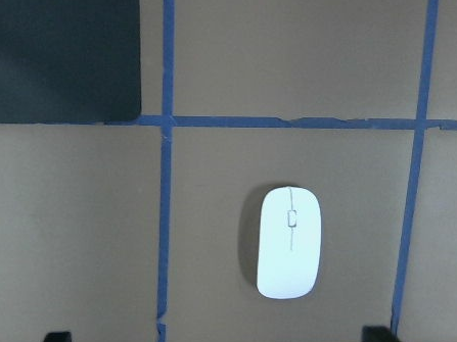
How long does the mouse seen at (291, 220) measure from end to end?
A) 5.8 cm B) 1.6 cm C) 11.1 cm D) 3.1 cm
C)
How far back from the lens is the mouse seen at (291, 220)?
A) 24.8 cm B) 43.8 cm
B)
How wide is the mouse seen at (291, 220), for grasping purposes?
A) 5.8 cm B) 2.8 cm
A)
